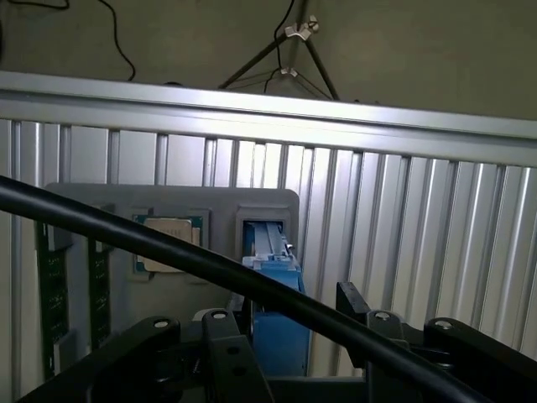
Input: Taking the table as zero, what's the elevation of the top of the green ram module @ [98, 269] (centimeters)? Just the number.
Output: 3.0
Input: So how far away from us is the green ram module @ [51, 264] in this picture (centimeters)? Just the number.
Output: 25.1
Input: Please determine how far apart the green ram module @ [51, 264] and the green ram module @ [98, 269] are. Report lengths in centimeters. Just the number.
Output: 3.5
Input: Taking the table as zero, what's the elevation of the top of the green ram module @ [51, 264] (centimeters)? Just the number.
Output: 3.2
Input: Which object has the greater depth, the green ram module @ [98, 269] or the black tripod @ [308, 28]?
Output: black tripod
